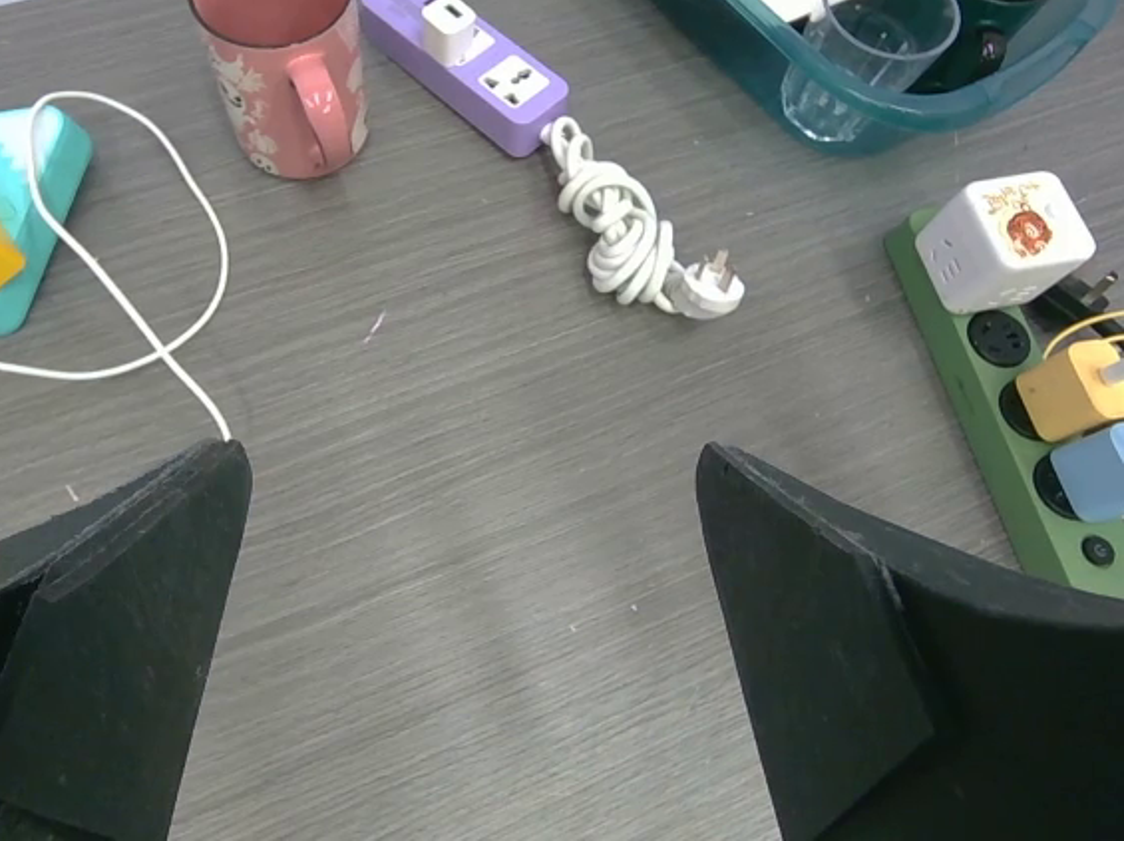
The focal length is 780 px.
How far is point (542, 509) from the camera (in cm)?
42.6
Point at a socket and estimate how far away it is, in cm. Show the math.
Location: (392, 24)
Opposite edges: (434, 93), (487, 23)
Size in pixels = sqrt((487 - 434)**2 + (93 - 23)**2) = 88 px
Physical size ~ 5.6 cm
Depth = focal length * physical size / size in pixels = 780 * 5.6 / 88 = 49.6 cm
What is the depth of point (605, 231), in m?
0.457
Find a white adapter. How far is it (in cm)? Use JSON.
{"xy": [1011, 235], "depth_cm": 40.6}
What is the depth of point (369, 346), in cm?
45.7
